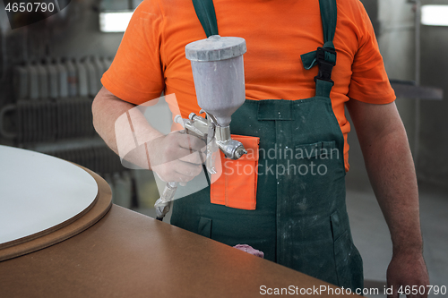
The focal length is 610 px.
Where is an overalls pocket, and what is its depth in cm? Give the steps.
Pixel: (238, 178)
Edge pixels: (228, 206), (251, 137)
Size in the image = √((251 - 228)² + (206 - 137)²) = 73 px
True size ≈ 14.6 cm
Distance from the camera = focal length × true size / size in the image = 610 × 14.6 / 73 = 122.0 cm
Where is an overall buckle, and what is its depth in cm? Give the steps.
Pixel: (324, 64)
Edge pixels: (323, 47), (326, 80)
Size in the image = √((326 - 323)² + (80 - 47)²) = 33 px
True size ≈ 6.8 cm
Distance from the camera = focal length × true size / size in the image = 610 × 6.8 / 33 = 125.7 cm
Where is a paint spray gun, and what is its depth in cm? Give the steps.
Pixel: (213, 103)
Edge pixels: (161, 219), (229, 37)
Size in the image = √((229 - 161)² + (219 - 37)²) = 194 px
True size ≈ 31.4 cm
Distance from the camera = focal length × true size / size in the image = 610 × 31.4 / 194 = 98.7 cm
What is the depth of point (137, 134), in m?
1.236
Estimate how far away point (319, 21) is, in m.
1.281
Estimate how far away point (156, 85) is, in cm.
131.5
